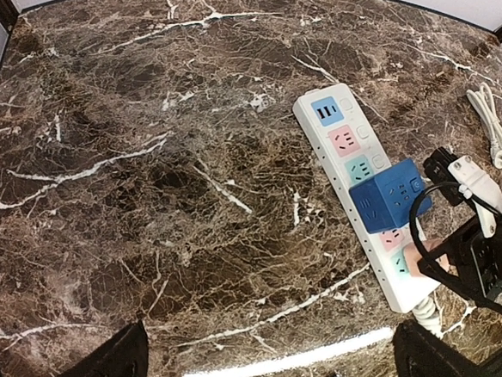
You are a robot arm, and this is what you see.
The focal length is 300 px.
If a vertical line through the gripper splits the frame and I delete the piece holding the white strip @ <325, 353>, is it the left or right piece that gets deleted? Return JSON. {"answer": "right"}
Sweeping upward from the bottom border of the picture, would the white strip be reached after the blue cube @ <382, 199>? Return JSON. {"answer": "no"}
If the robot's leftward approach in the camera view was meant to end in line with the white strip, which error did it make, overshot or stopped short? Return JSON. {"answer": "overshot"}
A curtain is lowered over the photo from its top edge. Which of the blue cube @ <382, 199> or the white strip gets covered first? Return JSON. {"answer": "the blue cube"}
